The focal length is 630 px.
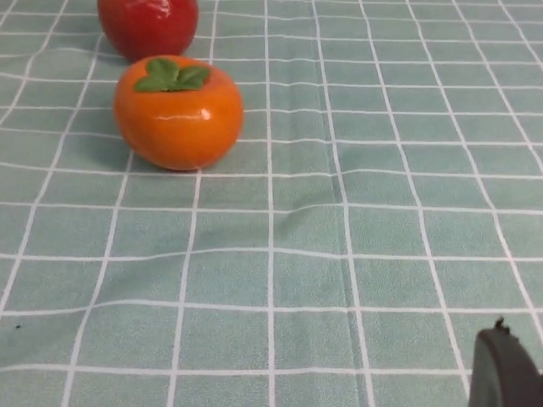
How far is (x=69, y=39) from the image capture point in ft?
1.84

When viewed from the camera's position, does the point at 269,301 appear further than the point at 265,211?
No

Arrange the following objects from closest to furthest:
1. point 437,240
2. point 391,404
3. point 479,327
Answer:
point 391,404
point 479,327
point 437,240

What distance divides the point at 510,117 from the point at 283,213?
8.32 inches

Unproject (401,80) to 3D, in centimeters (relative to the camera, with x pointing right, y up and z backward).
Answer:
(10.8, 10.2, -52.5)

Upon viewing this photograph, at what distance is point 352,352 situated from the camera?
1.042 feet

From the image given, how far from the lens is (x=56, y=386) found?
11.74 inches

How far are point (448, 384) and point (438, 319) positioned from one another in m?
0.04

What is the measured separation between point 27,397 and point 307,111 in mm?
289

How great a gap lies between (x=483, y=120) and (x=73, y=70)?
33.0 centimetres

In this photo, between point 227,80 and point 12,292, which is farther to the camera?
point 227,80

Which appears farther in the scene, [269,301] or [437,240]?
[437,240]

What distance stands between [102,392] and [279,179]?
0.19m

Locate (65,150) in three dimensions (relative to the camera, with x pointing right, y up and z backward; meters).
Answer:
(-0.143, 0.037, -0.441)

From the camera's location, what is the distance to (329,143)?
457mm

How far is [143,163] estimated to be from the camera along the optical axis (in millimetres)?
436

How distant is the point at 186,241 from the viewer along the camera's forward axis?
37.9cm

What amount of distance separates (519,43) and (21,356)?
493 millimetres

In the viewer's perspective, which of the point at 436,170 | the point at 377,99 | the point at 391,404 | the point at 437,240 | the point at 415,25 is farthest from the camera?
the point at 415,25

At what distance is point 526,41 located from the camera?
0.58 meters

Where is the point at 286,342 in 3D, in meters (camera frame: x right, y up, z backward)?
(0.008, -0.072, -0.323)

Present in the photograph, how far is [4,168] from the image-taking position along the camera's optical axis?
0.42m

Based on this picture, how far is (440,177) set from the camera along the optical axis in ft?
1.40
